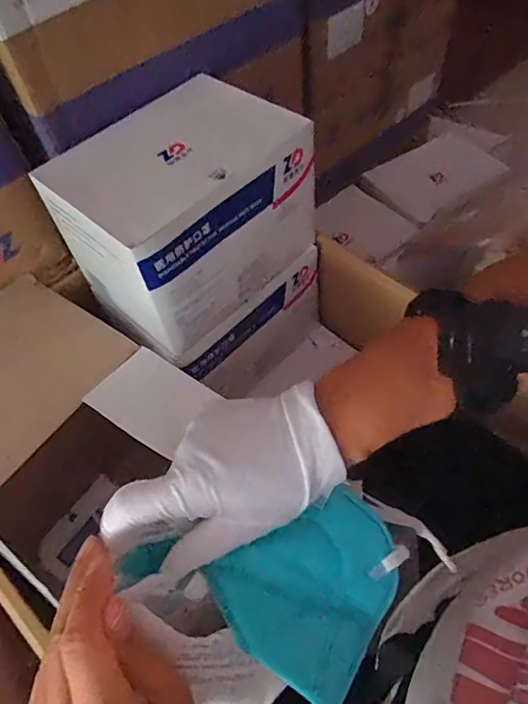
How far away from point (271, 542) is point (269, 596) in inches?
1.13

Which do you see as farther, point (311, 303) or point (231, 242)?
point (311, 303)

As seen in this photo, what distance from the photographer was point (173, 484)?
250 millimetres

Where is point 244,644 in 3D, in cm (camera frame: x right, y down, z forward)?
(-1.0, 14.9, 25.8)

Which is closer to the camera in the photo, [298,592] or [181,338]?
[298,592]

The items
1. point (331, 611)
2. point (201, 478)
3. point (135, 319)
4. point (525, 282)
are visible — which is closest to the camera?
point (201, 478)

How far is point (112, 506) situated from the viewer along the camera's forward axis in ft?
0.840

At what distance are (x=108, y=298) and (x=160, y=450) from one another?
0.241 metres

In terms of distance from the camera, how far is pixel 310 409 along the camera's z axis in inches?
10.53

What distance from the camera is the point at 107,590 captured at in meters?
0.232

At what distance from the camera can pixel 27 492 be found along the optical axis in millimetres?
646

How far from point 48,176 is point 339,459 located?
47.4 cm

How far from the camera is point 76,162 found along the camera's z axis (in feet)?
1.902

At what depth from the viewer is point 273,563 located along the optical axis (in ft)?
0.950

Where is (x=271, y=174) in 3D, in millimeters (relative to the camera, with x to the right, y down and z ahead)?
(8, -200, 570)

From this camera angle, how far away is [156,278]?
1.690 feet

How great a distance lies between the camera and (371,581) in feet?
0.942

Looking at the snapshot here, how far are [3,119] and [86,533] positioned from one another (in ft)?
1.658

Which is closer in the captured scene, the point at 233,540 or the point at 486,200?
the point at 233,540

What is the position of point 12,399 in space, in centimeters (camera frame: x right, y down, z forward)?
(-32.9, 6.2, 66.2)

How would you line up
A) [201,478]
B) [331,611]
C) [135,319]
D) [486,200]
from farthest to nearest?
[486,200] → [135,319] → [331,611] → [201,478]

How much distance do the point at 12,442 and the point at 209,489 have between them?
1.648 feet

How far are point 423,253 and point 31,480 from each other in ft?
2.390
